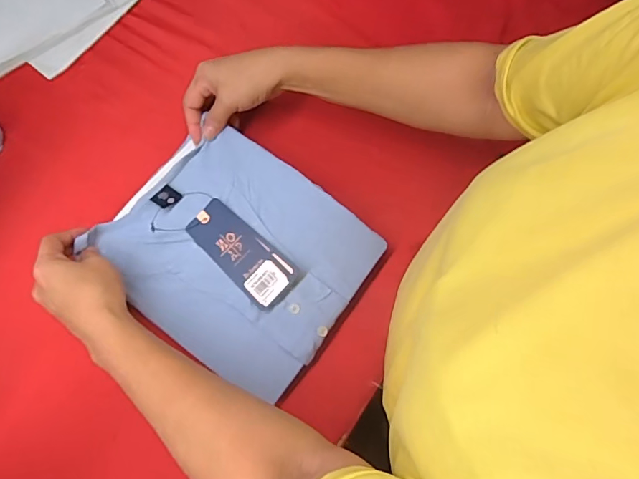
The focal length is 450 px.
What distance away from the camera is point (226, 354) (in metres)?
0.424

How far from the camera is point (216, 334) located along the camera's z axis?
42.9 centimetres

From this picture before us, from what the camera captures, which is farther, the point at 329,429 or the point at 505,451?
the point at 329,429

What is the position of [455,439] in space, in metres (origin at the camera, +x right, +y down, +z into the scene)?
(0.067, 0.099, 0.220)

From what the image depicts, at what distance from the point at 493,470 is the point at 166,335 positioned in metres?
0.331

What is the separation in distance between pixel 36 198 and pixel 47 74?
0.151 m

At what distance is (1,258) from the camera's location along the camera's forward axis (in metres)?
0.498

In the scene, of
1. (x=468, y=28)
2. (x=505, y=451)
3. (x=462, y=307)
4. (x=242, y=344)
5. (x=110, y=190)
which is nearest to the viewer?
(x=505, y=451)

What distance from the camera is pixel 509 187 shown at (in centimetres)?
28.4

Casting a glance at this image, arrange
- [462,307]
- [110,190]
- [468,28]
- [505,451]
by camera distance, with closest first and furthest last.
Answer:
[505,451]
[462,307]
[110,190]
[468,28]

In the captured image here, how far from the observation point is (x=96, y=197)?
51.1cm

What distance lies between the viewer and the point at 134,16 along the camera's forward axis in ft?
1.805

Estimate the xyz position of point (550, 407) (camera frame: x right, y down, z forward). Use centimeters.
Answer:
(9.9, 7.2, 19.0)

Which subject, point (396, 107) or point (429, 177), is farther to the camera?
point (429, 177)

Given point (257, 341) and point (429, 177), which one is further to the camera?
point (429, 177)

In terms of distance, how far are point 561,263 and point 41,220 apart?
1.710 ft

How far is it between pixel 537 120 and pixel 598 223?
159 mm

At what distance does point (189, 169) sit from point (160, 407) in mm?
247

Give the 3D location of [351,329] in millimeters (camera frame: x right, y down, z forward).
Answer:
(33, 94, 465)

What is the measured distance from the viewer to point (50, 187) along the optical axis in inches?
20.15

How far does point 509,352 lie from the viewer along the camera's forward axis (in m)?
0.218

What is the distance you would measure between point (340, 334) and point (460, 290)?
21.1cm

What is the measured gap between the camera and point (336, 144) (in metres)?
0.523
